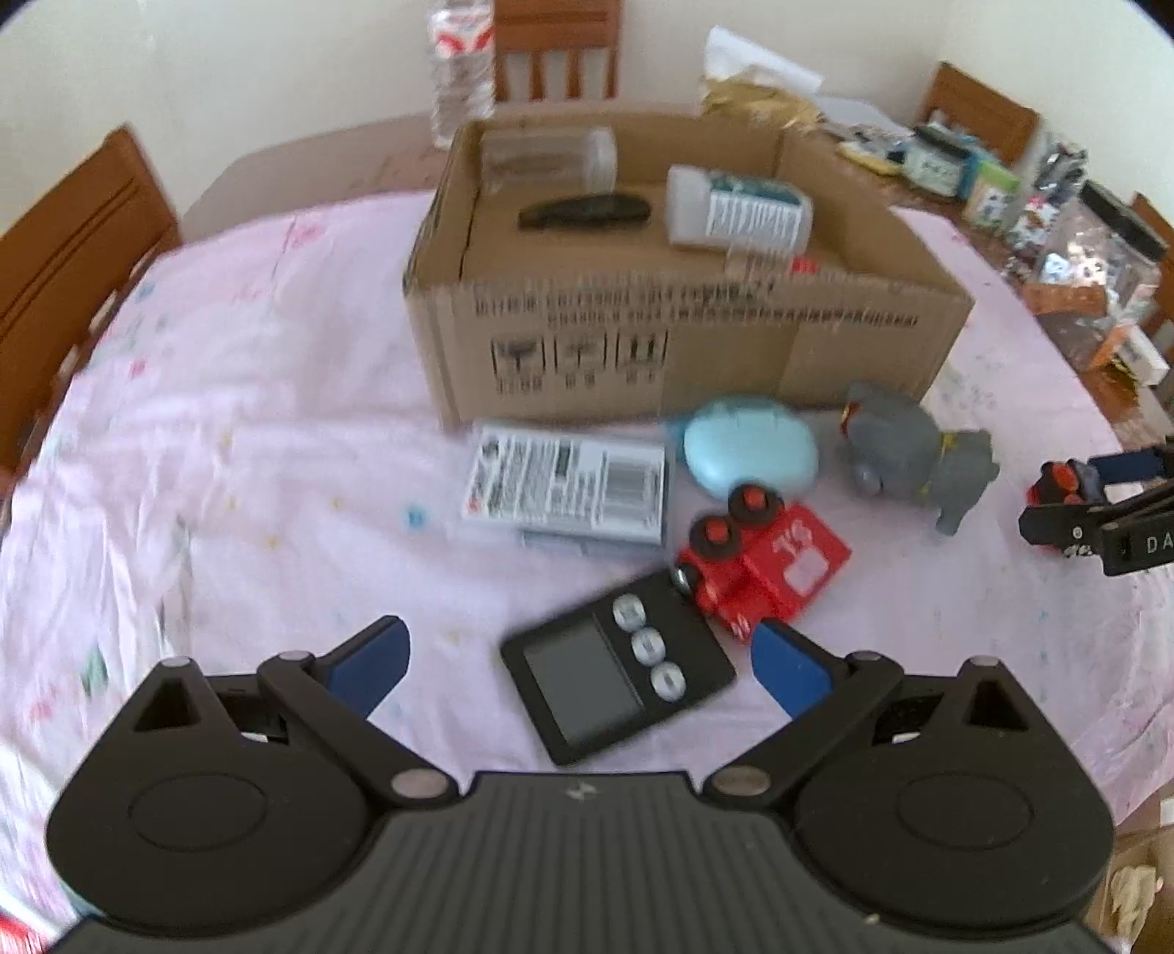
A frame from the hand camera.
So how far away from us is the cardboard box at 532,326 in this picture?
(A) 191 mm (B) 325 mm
(A)

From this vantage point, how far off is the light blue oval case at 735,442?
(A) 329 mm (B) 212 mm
(B)

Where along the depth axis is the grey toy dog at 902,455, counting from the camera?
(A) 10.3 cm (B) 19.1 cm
(B)

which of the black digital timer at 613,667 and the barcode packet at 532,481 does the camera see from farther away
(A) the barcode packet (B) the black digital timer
(A)

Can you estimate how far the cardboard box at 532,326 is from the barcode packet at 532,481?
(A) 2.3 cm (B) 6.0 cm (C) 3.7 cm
(B)

